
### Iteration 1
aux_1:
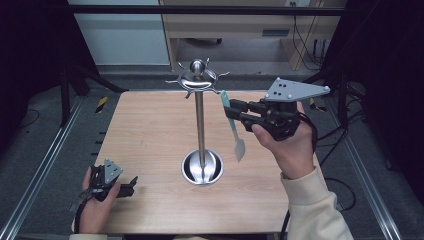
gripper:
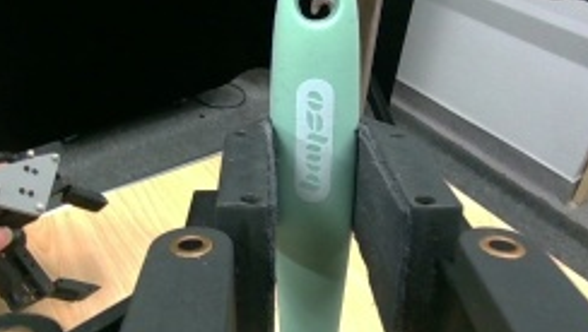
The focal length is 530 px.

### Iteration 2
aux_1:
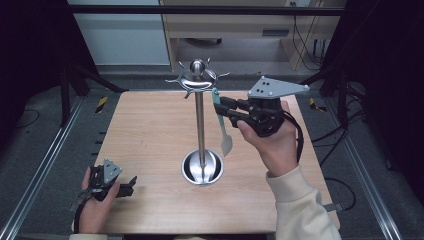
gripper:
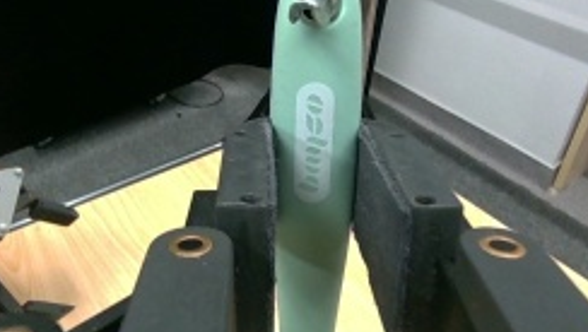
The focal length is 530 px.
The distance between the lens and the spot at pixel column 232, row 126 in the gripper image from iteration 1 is 6 ft.
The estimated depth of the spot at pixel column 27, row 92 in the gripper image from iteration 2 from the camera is 5 ft.
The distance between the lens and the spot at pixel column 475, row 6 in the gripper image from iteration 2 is 5 ft.
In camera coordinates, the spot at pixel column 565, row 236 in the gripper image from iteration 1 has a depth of 5 ft.
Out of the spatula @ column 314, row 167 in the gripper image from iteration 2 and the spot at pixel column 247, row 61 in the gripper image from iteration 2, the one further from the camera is the spot at pixel column 247, row 61 in the gripper image from iteration 2.
